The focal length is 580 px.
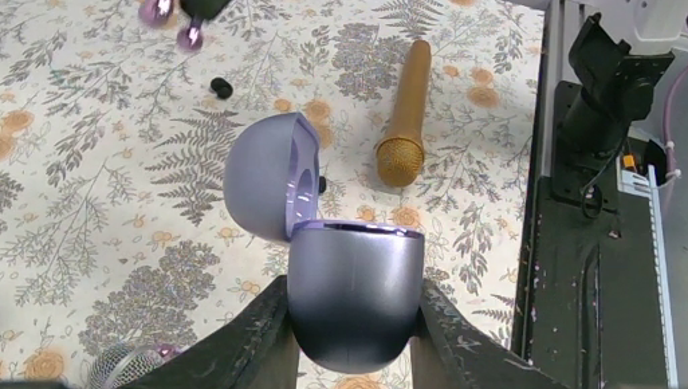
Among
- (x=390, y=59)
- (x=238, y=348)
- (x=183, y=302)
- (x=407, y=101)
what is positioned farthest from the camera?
(x=390, y=59)

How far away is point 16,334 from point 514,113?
55.2 centimetres

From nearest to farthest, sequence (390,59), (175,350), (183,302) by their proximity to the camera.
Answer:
(175,350) < (183,302) < (390,59)

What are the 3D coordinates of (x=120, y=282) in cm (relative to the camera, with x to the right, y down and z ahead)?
(-18.8, 7.4, 48.9)

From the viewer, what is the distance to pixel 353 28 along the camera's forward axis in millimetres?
759

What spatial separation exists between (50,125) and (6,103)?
0.191ft

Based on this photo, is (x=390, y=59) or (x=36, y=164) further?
(x=390, y=59)

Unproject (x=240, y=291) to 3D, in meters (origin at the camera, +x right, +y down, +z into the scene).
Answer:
(-0.088, 0.084, 0.495)

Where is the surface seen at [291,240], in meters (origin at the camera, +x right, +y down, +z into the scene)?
(-0.010, 0.009, 0.113)

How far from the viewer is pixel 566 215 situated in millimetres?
583

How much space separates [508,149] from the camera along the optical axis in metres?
0.642

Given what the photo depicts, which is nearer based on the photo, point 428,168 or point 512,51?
point 428,168

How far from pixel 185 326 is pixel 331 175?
211mm

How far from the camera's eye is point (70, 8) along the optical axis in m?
0.729

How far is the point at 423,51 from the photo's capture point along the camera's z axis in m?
0.700

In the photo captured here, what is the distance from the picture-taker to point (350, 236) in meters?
0.106

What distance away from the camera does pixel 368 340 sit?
0.107 m

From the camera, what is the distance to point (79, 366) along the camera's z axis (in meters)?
0.439

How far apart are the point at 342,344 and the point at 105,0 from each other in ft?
2.488

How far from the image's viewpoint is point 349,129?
0.636 m

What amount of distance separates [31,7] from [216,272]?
1.504ft

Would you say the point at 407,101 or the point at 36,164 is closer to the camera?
the point at 36,164

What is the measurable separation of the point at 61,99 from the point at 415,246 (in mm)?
610
